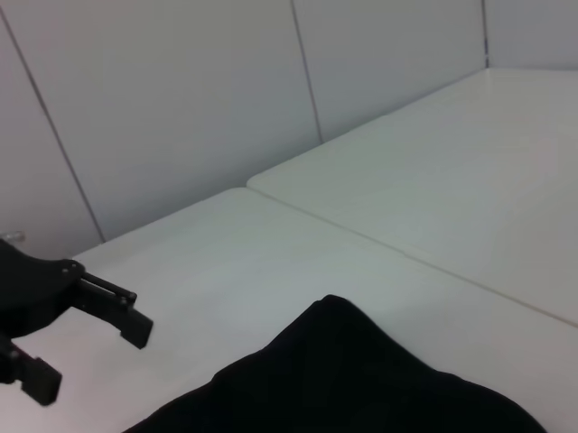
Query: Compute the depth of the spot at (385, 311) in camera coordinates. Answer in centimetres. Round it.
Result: I'd estimate 48 cm.
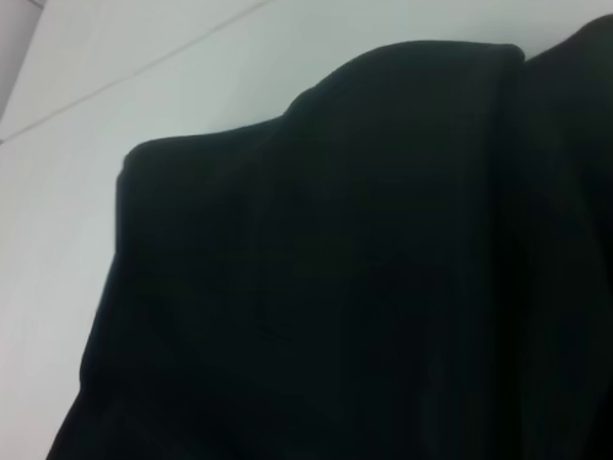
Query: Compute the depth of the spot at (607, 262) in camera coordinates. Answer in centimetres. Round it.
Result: I'd estimate 22 cm.
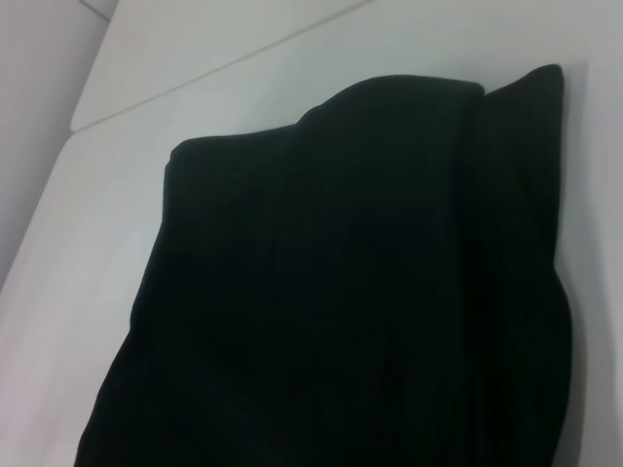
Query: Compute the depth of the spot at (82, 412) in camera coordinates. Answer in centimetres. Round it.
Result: I'd estimate 43 cm.
